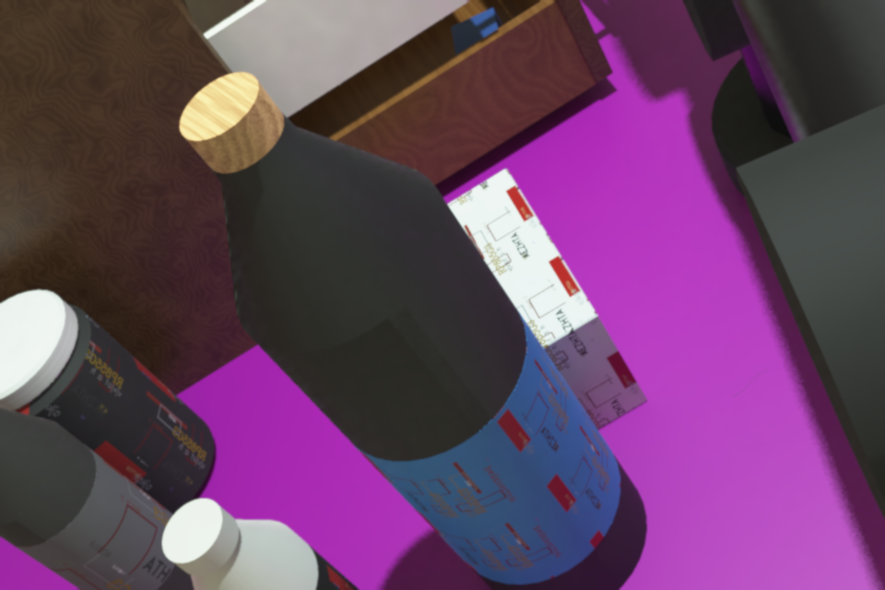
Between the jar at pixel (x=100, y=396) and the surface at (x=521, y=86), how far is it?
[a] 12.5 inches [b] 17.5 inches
a
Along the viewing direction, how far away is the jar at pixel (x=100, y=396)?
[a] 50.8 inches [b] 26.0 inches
b
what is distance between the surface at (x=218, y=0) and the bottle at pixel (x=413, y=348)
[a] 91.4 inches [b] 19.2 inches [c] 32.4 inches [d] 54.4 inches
b
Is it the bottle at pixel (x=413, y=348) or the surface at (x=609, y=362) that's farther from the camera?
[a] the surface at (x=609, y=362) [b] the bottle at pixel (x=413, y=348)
a
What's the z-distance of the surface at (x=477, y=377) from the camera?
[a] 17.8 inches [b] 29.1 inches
a
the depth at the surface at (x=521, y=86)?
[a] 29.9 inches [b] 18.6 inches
a
